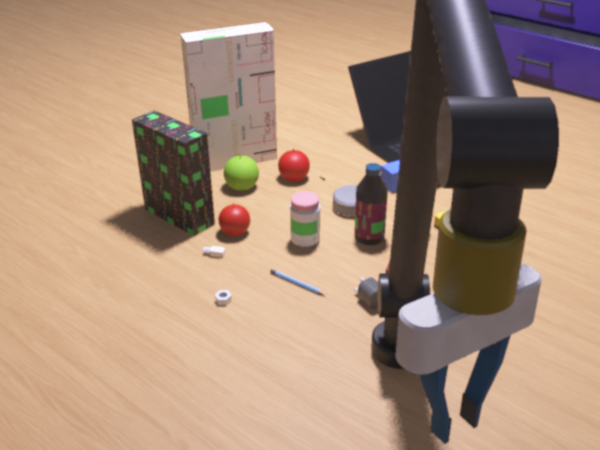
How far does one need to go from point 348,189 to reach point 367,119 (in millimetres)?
279

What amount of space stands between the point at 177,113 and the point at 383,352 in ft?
3.558

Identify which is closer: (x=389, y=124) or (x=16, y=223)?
(x=16, y=223)

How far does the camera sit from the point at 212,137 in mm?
1688

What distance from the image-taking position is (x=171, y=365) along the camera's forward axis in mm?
1197

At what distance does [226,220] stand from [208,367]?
36.9cm

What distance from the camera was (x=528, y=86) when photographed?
2.138m

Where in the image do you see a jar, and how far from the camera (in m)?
(305, 219), 1.428 m

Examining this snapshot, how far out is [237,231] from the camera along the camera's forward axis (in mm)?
1482

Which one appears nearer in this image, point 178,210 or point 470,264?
point 470,264

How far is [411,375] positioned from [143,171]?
715 mm

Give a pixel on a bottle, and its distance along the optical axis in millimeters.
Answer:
[371,207], 1425 millimeters

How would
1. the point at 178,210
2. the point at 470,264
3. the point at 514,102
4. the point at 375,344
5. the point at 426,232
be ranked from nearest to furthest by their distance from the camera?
1. the point at 514,102
2. the point at 470,264
3. the point at 426,232
4. the point at 375,344
5. the point at 178,210

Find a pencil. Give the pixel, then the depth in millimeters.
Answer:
(296, 281), 1367 millimeters

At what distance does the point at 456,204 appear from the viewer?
57.1 cm

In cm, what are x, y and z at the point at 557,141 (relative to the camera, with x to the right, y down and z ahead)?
(18.3, -5.9, 51.7)

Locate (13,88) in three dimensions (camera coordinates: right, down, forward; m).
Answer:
(-0.849, -0.403, 2.160)

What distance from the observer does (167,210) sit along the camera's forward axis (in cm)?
153.3

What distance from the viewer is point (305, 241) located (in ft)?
4.784

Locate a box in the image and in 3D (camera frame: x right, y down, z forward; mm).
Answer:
(175,171), at (-248, -107, 1449)

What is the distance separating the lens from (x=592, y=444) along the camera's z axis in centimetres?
105.5
